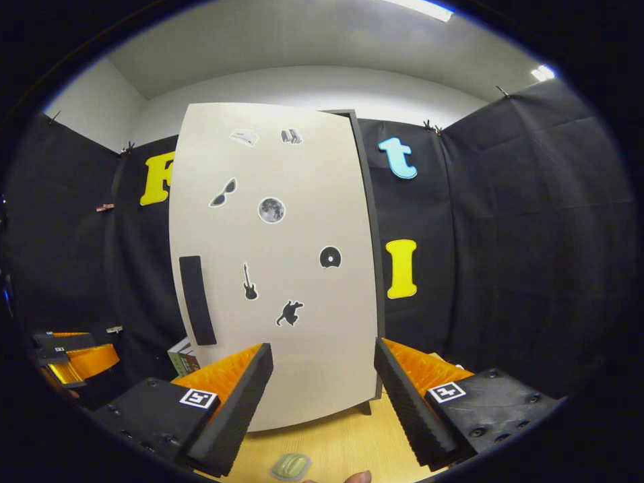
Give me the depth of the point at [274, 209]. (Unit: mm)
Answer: 304 mm
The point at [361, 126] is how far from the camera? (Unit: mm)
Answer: 893 mm
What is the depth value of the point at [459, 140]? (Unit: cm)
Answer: 80.5 cm
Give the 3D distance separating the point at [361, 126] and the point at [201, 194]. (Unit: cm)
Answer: 92.0 cm
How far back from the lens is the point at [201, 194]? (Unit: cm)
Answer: 25.4 cm
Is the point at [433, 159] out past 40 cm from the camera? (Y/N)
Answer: Y
